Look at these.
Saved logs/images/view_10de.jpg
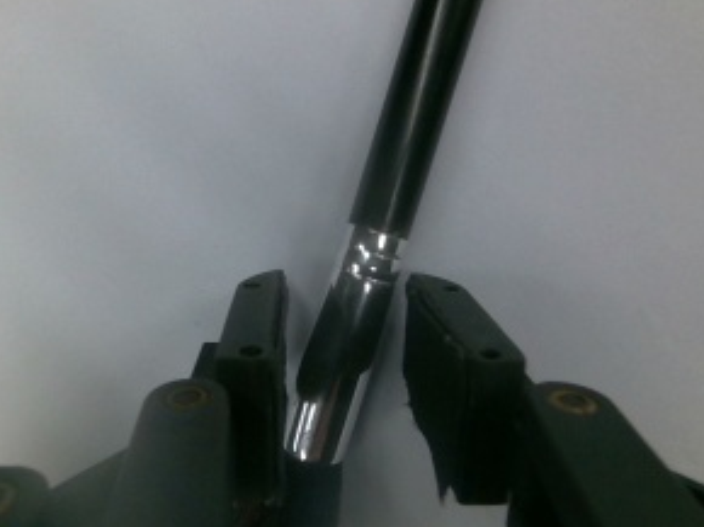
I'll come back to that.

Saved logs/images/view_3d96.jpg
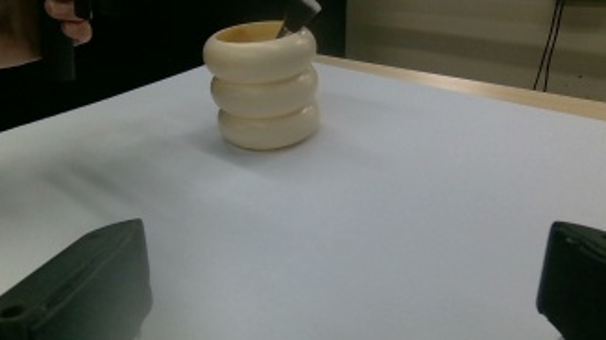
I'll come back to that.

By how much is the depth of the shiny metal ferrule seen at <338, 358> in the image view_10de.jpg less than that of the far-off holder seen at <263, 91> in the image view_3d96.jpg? 0.257 m
